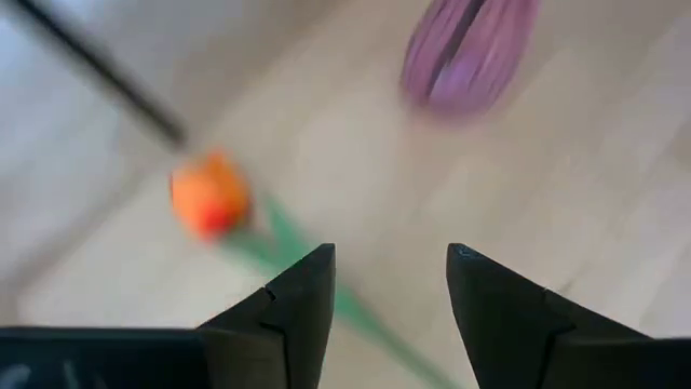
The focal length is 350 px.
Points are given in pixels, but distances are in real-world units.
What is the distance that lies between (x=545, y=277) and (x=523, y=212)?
4.4 centimetres

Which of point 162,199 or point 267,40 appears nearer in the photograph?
point 162,199

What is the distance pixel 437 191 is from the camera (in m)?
0.238

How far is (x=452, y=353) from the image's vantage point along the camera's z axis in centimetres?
21.1

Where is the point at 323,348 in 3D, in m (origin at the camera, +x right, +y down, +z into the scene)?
(-0.006, 0.039, 0.089)

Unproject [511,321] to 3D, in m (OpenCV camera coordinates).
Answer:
(0.031, 0.024, 0.067)

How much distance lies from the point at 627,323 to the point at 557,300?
0.689 feet

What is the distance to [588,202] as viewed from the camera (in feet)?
0.779

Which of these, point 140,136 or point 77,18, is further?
point 77,18

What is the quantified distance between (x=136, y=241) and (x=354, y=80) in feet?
0.612

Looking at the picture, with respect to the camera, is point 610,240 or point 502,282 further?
point 610,240

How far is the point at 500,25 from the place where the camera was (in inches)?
6.65

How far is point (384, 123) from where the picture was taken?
0.251 m

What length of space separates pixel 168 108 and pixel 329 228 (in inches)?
5.78

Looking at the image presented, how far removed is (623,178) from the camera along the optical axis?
0.242 m

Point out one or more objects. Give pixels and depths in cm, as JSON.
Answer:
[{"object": "orange artificial tulip", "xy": [211, 200], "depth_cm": 20.7}]

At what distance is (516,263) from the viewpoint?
0.742 feet

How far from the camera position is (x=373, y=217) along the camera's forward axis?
0.232m
